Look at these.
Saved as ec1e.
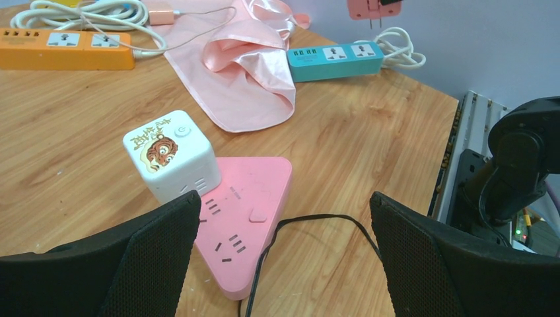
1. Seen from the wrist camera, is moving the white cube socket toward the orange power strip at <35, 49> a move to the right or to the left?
left
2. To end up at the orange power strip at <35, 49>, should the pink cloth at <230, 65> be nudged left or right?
left
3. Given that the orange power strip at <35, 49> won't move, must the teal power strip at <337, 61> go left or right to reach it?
left
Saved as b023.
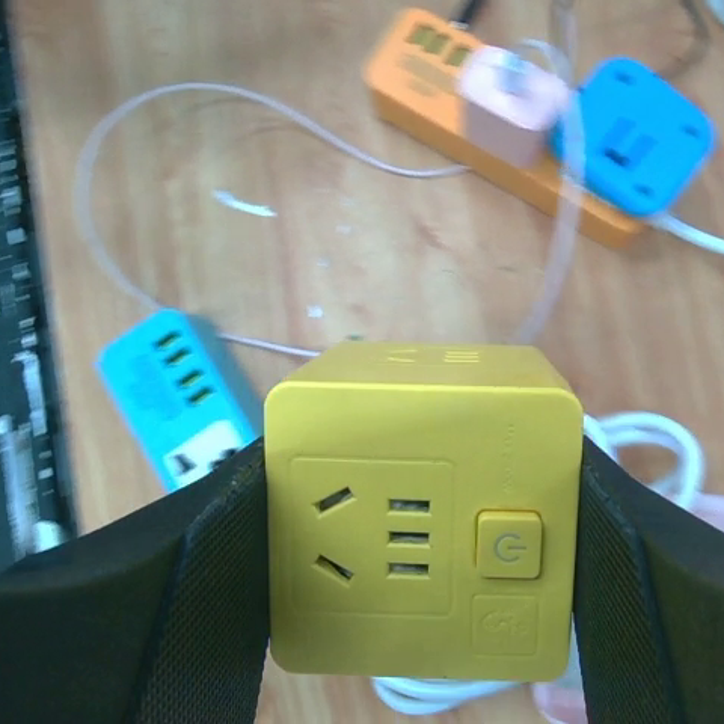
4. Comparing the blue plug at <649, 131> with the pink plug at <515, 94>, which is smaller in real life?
pink plug
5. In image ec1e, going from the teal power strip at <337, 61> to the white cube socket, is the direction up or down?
down
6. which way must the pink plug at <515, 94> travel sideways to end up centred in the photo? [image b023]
left
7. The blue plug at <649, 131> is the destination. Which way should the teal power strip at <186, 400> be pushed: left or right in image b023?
right
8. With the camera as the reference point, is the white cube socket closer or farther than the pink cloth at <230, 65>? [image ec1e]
closer
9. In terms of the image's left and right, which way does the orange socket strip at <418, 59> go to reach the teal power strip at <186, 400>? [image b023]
left
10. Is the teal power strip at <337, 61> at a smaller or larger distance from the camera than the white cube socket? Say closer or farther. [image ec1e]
farther
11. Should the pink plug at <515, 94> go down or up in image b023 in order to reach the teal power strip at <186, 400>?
down
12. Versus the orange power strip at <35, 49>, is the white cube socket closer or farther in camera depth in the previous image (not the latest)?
closer
